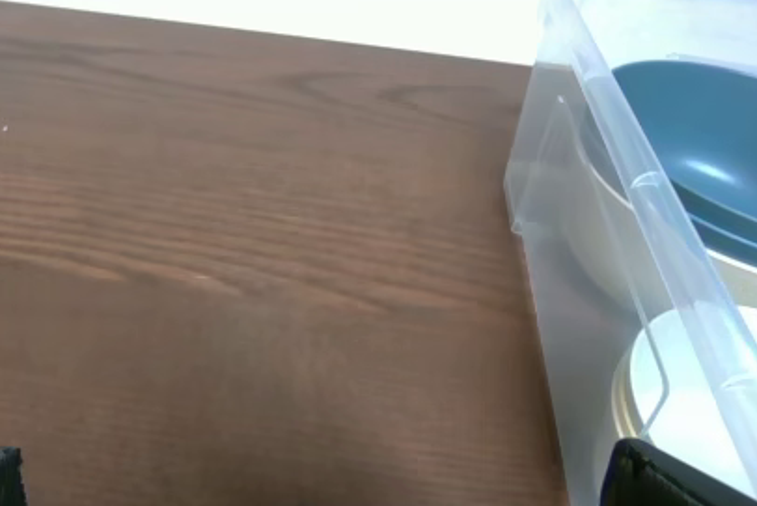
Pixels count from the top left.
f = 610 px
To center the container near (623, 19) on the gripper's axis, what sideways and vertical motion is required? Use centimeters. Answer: You'd move 19.4cm right and 4.3cm up.
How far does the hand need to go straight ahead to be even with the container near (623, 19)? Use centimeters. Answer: That'd be 31.9cm.
